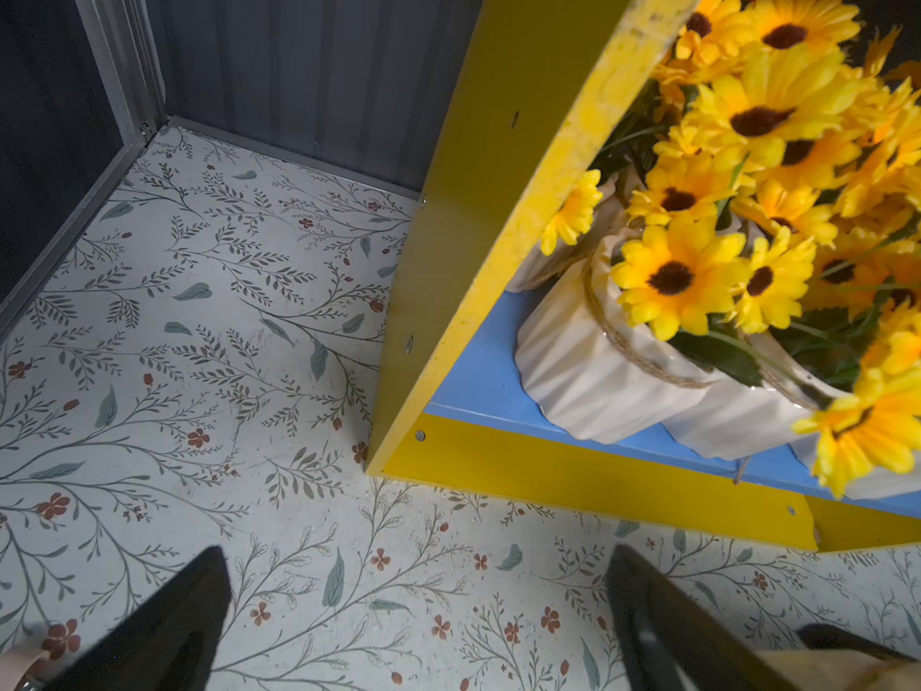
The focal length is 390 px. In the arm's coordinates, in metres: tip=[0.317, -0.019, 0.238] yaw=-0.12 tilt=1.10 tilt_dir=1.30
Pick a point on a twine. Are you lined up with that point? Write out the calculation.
Twine: at (613, 334)
Going straight down, the gripper lands at: (326, 609)
Gap right in the image ≈ 0.097 m
Gap up in the image ≈ 0.091 m
Image right, in the arm's axes = (cos(yaw), sin(yaw)) = (cos(-0.12), sin(-0.12)) = (0.993, -0.120)
Image up, in the arm's axes = (-sin(yaw), cos(yaw)) = (0.120, 0.993)
Move = gap right × image right + gap up × image up = 0.097 × (0.993, -0.120) + 0.091 × (0.120, 0.993) = (0.107, 0.079) m
New position = tip + move = (0.317, -0.019) + (0.107, 0.079) = (0.424, 0.060) m
Distance to move = √(0.107² + 0.079²) = 0.133 m
Lined up (within 0.02 m)? 0.133 ≥ 0.02, so no
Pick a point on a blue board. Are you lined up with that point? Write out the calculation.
Blue board: at (479, 397)
Going straight down, the gripper lands at: (326, 609)
Gap right in the image ≈ 0.062 m
Gap up in the image ≈ 0.091 m
Image right, in the arm's axes = (cos(yaw), sin(yaw)) = (cos(-0.12), sin(-0.12)) = (0.993, -0.120)
Image up, in the arm's axes = (-sin(yaw), cos(yaw)) = (0.120, 0.993)
Move = gap right × image right + gap up × image up = 0.062 × (0.993, -0.120) + 0.091 × (0.120, 0.993) = (0.072, 0.083) m
New position = tip + move = (0.317, -0.019) + (0.072, 0.083) = (0.389, 0.064) m
Distance to move = √(0.072² + 0.083²) = 0.110 m
Lined up (within 0.02 m)? 0.110 ≥ 0.02, so no
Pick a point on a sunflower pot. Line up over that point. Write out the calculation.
Sunflower pot: at (598, 394)
Going straight down, the gripper lands at: (326, 609)
Gap right in the image ≈ 0.107 m
Gap up in the image ≈ 0.079 m
Image right, in the arm's axes = (cos(yaw), sin(yaw)) = (cos(-0.12), sin(-0.12)) = (0.993, -0.120)
Image up, in the arm's axes = (-sin(yaw), cos(yaw)) = (0.120, 0.993)
Move = gap right × image right + gap up × image up = 0.107 × (0.993, -0.120) + 0.079 × (0.120, 0.993) = (0.116, 0.066) m
New position = tip + move = (0.317, -0.019) + (0.116, 0.066) = (0.433, 0.047) m
Distance to move = √(0.116² + 0.066²) = 0.133 m
Already lined up (within 0.02 m)? 0.133 ≥ 0.02, so no
